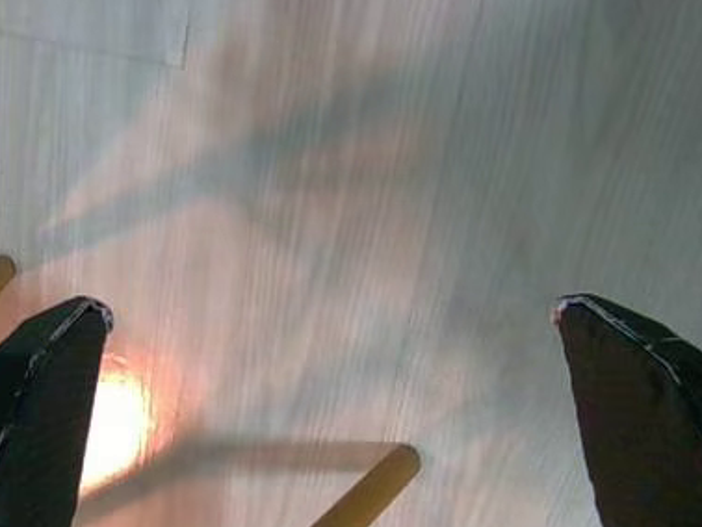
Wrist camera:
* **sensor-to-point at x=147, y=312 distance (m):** 0.58
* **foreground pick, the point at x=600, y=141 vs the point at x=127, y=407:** point at x=600, y=141
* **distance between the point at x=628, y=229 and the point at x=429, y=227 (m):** 0.12
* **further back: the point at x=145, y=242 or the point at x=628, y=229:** point at x=145, y=242
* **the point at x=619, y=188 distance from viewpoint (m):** 0.46
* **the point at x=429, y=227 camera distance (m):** 0.50
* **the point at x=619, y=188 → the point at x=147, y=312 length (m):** 0.35
